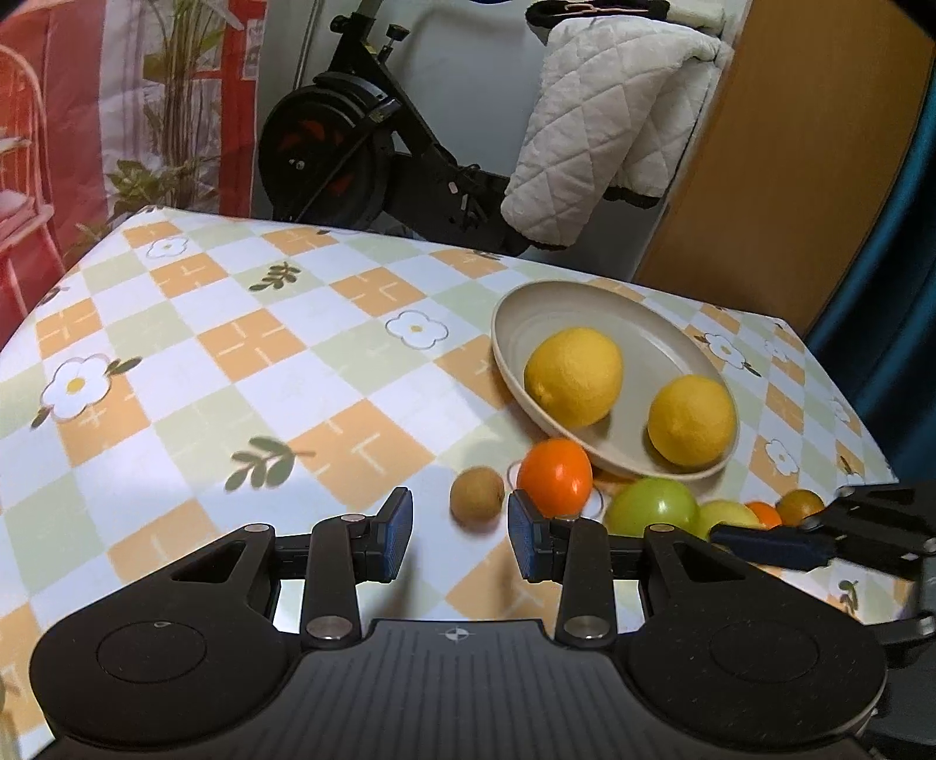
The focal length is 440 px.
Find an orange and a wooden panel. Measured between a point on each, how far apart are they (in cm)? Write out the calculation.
Orange: at (554, 477), depth: about 19.9 cm
Wooden panel: at (790, 147), depth: about 40.6 cm
Gap across the image: about 57.6 cm
Depth gap = 40.6 - 19.9 = 20.7 cm
Total distance = sqrt(gap across the image^2 + depth gap^2) = sqrt(57.6^2 + 20.7^2) = 61.2 cm
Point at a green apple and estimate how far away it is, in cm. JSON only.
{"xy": [652, 507], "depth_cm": 18.7}
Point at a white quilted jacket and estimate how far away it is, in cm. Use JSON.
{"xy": [602, 117], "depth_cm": 59.3}
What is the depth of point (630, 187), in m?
0.706
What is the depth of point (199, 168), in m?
0.702
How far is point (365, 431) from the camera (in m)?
0.231
